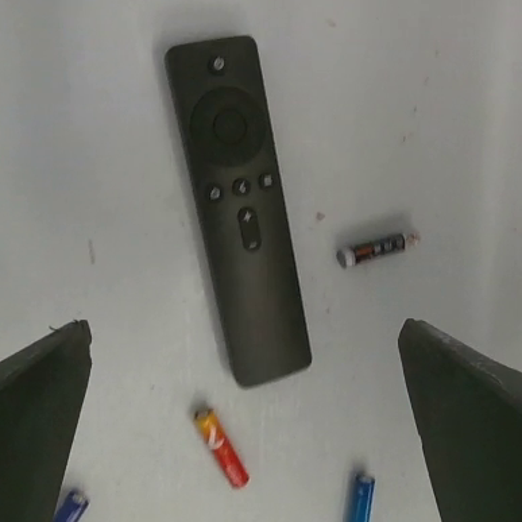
Pulling the purple-blue battery at pixel <364, 484> toward the side edge of the photo it's farthest from: left or right?
left

Approaching the remote control to sweep it apart from the purple-blue battery at pixel <364, 484>: come at it from the left or right, in camera terms?
right

